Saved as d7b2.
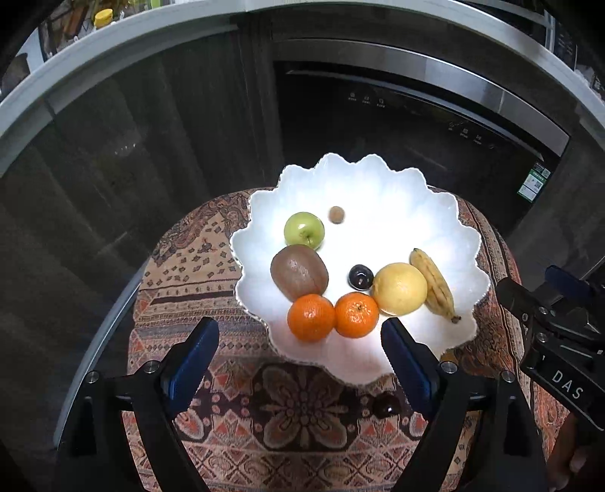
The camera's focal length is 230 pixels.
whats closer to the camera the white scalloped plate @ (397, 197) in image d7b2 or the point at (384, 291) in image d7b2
The point at (384, 291) in image d7b2 is closer to the camera.
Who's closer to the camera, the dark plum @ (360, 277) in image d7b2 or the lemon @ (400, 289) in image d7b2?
The lemon is the nearer one.
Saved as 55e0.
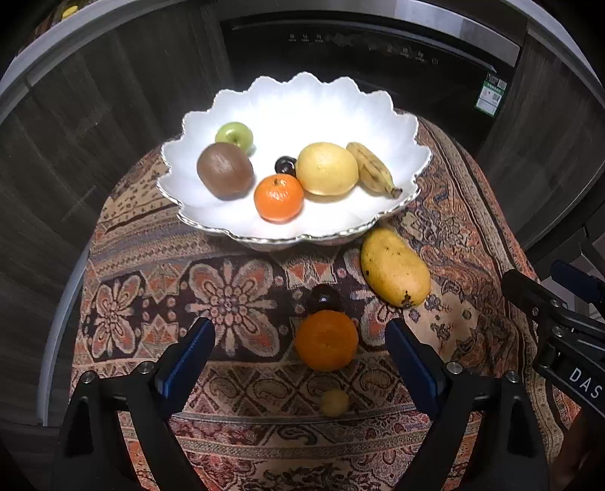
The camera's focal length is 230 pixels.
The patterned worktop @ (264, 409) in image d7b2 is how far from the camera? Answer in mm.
About 199 mm from the camera.
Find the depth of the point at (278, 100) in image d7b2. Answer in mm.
The camera is 426 mm from the point at (278, 100) in image d7b2.
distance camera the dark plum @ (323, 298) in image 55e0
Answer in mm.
I'd estimate 176 mm.
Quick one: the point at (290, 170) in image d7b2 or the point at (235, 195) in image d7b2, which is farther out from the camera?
The farther one is the point at (235, 195) in image d7b2.
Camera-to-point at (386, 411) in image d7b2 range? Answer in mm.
I'd say 175 mm.
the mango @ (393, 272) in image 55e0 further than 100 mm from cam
yes
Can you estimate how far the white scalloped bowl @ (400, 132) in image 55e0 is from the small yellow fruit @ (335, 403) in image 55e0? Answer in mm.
Around 271 mm, point to point.
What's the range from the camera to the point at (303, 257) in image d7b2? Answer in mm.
229 mm.
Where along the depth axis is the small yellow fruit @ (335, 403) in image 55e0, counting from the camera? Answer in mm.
It's 141 mm away.
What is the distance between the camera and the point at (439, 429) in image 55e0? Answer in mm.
Maybe 43 mm.
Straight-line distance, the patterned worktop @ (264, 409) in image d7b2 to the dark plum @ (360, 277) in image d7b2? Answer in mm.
About 173 mm apart.
